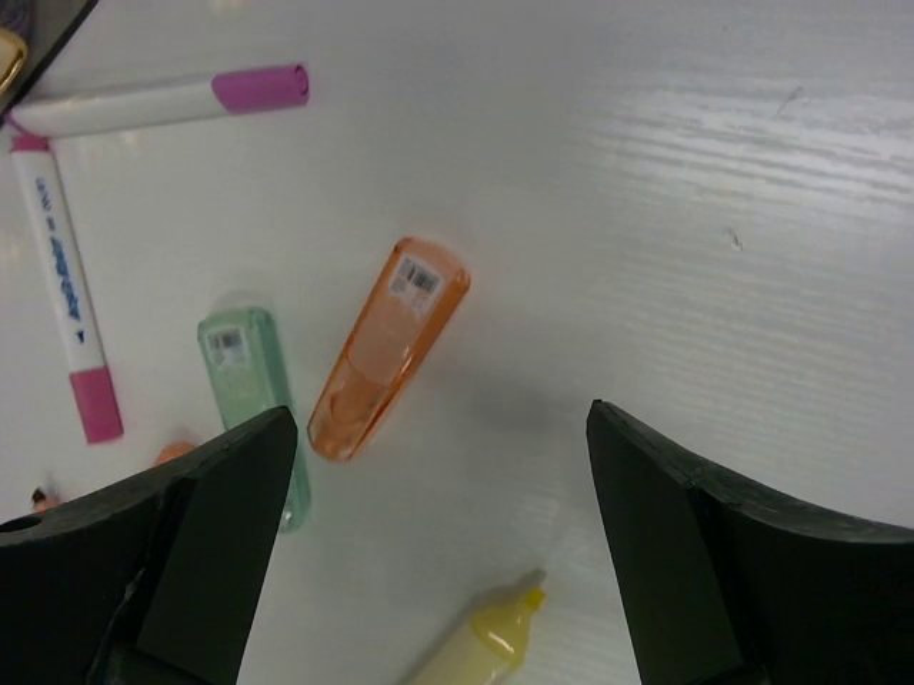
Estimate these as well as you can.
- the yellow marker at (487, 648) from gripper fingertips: 3.9 inches
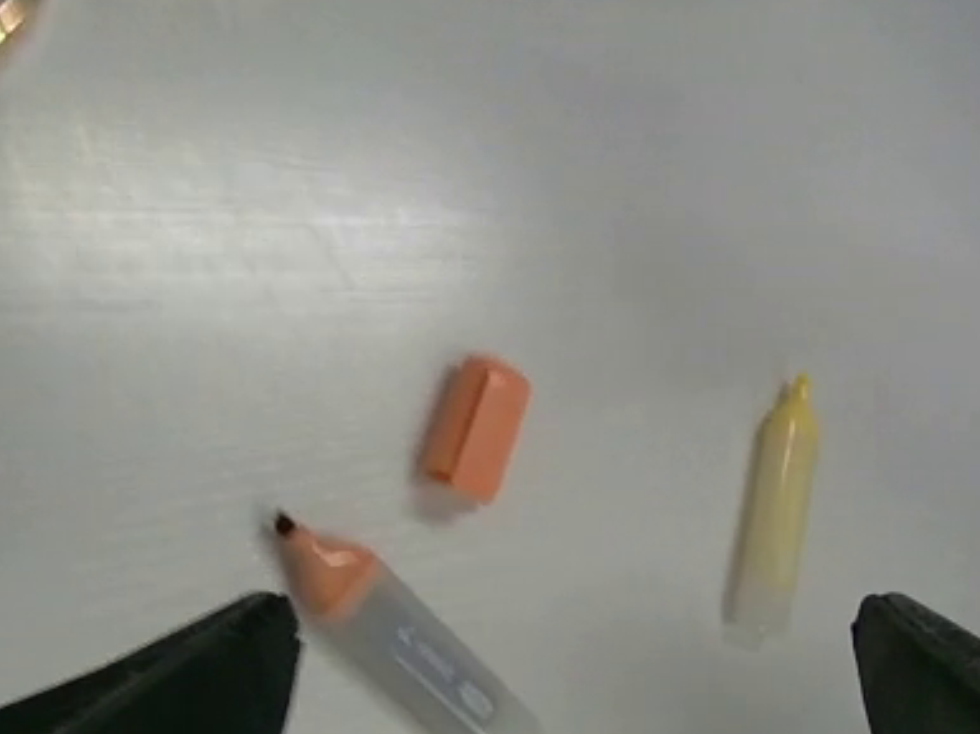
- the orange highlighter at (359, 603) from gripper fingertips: 5.4 inches
